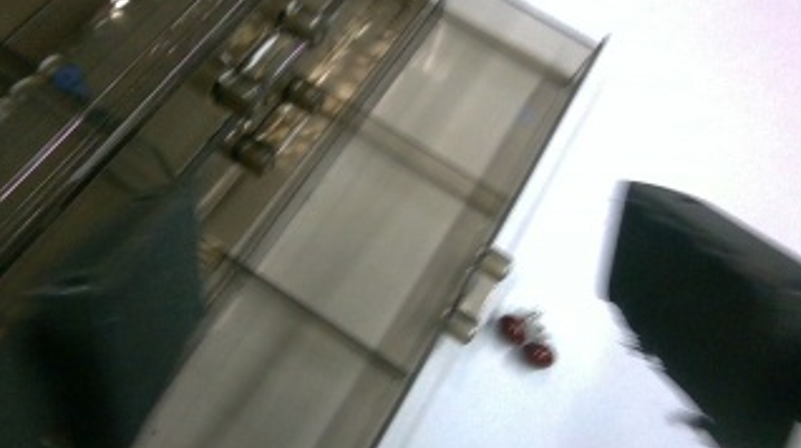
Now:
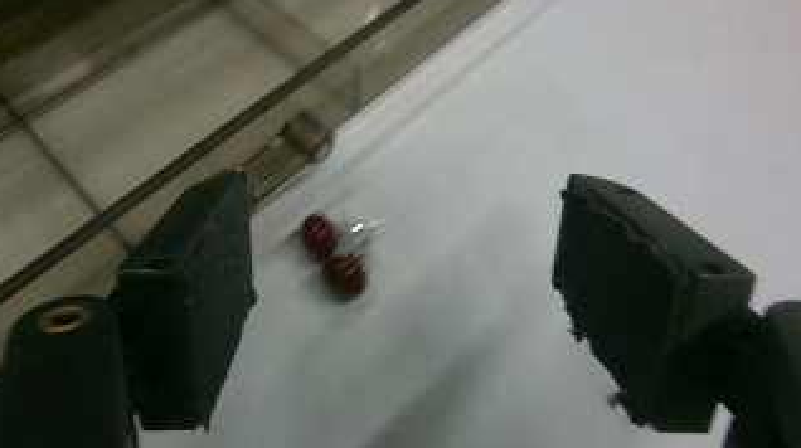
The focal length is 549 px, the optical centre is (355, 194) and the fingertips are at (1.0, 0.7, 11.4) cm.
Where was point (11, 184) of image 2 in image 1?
[264, 331]
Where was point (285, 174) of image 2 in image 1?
[484, 293]
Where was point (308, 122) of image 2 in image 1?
[496, 255]
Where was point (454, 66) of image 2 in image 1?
[556, 163]
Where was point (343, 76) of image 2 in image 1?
[505, 208]
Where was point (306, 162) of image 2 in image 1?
[497, 282]
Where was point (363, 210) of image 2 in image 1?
[526, 298]
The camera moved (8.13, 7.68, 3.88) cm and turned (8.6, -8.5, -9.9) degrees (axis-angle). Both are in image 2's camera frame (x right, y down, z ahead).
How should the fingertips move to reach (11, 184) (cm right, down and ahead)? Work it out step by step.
In image 1: (264, 331)
Lens distortion: small
Without the rotation = (264, 331) rotated by (-8.6, 8.5, 9.9) degrees = (314, 408)
Shift in x = 314 - 11 = 303 px
Pixels from centre = 314 - 355 = -41 px
Depth = (focal length × move right - pixels from centre × move ahead) / shift = (549 × 8.13 - (-41) × 3.88) / 303 = (4463.37 - (-159.08)) / 303 = 4622.45 / 303 = 15.3 cm
Right of the camera = (x - centre x) × depth / focal length = (11 - 355) × 15.3 / 549 = -9.6 cm
Down from the camera = (y - centre y) × depth / focal length = (184 - 194) × 15.3 / 549 = -0.3 cm
From the fingertips = (right, down, depth) - fingertips = (-9.6, -0.3, 15.3) - (1.0, 0.7, 11.4) = (-10.6, -1.0, 3.9) cm
Between the fingers? no
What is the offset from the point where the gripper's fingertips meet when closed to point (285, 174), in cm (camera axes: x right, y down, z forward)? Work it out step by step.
In image 1: (484, 293)
Lens distortion: small
Without the rotation = (484, 293) rotated by (-8.6, 8.5, 9.9) degrees = (553, 418)
Shift in x = 553 - 285 = 268 px
Pixels from centre = 553 - 355 = 198 px
Depth = (focal length × move right - pixels from centre × move ahead) / shift = (549 × 8.13 - 198 × 3.88) / 268 = (4463.37 - 768.24) / 268 = 3695.13 / 268 = 13.8 cm
Right of the camera = (x - centre x) × depth / focal length = (285 - 355) × 13.8 / 549 = -1.8 cm
Down from the camera = (y - centre y) × depth / focal length = (174 - 194) × 13.8 / 549 = -0.5 cm
From the fingertips = (right, down, depth) - fingertips = (-1.8, -0.5, 13.8) - (1.0, 0.7, 11.4) = (-2.8, -1.2, 2.4) cm
Between the fingers? no
